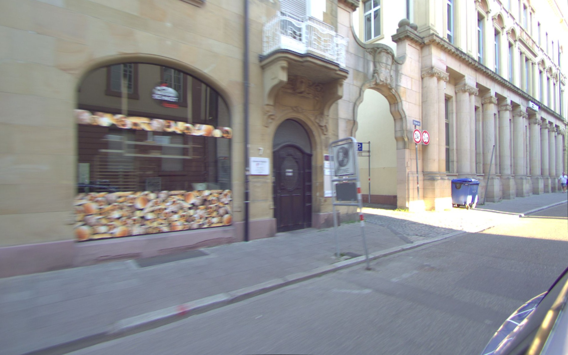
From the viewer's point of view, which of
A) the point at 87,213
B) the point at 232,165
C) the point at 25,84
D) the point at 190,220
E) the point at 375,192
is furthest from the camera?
the point at 375,192

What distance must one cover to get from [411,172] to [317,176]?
5.65m

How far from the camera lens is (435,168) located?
41.3 ft

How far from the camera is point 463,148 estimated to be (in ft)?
49.0

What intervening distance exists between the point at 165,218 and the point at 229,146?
215cm

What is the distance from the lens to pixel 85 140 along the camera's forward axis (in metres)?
14.8

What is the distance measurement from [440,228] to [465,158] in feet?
26.2

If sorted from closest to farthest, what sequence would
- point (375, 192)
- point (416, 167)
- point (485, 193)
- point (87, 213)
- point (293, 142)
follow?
point (87, 213), point (293, 142), point (416, 167), point (375, 192), point (485, 193)

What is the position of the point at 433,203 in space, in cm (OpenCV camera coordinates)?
(648, 119, 1245)

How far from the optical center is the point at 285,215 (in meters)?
7.93

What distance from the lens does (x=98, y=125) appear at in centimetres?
525

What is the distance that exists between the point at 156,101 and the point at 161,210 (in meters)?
2.10

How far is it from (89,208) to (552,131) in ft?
121

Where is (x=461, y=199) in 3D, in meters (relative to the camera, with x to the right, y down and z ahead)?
(8.29, 1.12, 13.42)

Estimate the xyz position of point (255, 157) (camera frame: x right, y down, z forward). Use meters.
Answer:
(-0.59, -0.38, 7.05)

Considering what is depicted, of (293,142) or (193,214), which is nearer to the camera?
(193,214)

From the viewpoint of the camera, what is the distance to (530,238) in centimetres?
722

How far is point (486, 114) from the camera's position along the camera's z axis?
17.4 metres

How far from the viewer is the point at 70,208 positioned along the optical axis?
4.83m

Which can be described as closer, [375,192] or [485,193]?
[375,192]

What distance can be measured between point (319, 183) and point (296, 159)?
0.96 metres

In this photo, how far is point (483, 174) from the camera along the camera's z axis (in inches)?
668
